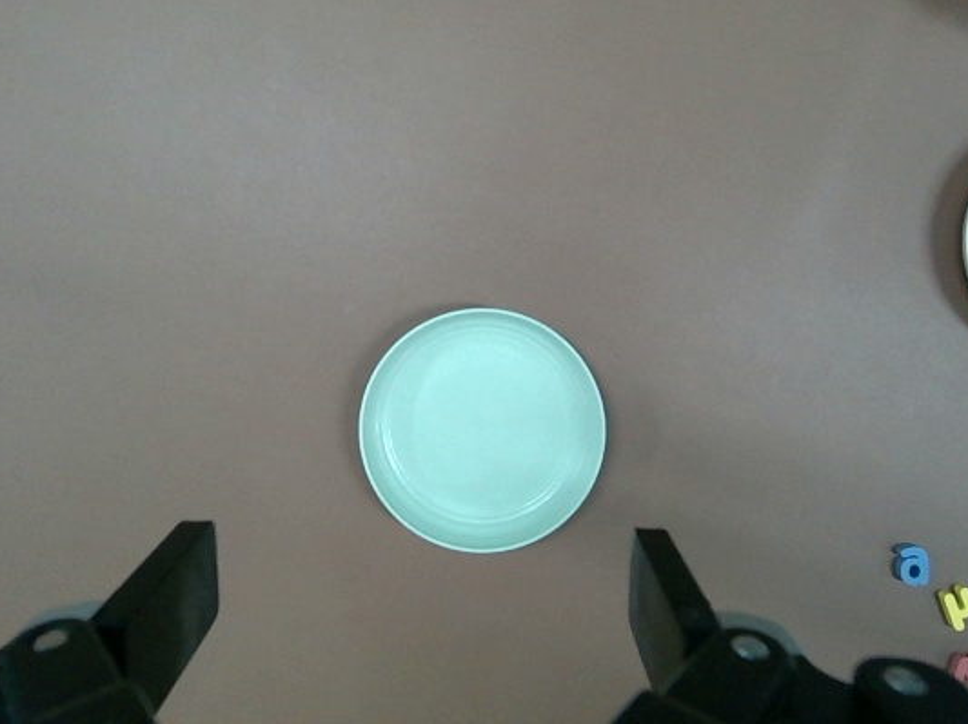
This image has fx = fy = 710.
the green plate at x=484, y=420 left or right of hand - Right.
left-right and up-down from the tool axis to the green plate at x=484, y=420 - 0.021 m to the right / 0.079 m down.
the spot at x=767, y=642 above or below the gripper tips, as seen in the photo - Below.
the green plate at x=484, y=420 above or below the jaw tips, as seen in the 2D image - Above.
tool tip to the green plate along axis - 0.423 m.
